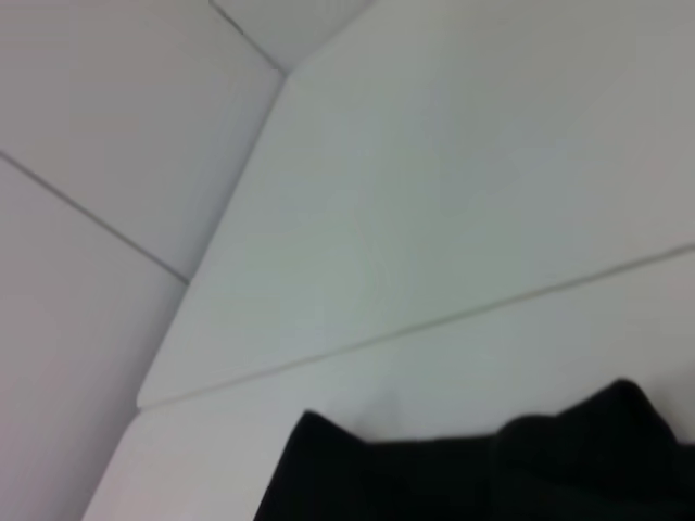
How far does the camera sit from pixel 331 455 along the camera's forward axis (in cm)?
39.7

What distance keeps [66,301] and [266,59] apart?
1.638 ft

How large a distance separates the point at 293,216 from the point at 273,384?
0.23 metres

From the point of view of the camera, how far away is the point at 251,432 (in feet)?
1.69

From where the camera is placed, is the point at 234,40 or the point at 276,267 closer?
the point at 276,267

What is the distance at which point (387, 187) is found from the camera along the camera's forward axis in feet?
1.94

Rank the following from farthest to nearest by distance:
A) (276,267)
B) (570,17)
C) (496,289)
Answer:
(276,267) > (570,17) > (496,289)

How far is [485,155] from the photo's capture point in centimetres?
50.1

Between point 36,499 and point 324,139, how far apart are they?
1.633ft

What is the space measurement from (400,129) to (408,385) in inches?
12.20

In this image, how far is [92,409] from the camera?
2.431 ft

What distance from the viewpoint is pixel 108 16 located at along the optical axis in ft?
2.79

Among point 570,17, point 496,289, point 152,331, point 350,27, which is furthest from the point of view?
point 350,27

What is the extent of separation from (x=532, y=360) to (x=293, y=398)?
0.692 feet

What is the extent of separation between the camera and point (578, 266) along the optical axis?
0.36 metres

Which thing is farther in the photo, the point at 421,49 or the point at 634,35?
the point at 421,49

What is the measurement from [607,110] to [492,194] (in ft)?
0.30

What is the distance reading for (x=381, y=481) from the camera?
14.57 inches

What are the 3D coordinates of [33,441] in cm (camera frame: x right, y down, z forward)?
(-33.5, 18.7, 69.5)

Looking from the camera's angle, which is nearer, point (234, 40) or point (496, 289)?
point (496, 289)

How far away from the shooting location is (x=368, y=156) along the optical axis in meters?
0.66

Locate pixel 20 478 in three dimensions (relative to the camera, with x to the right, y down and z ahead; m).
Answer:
(-0.342, 0.221, 0.681)

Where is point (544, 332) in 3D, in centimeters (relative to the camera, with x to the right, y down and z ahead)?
(10.3, 3.8, 35.6)
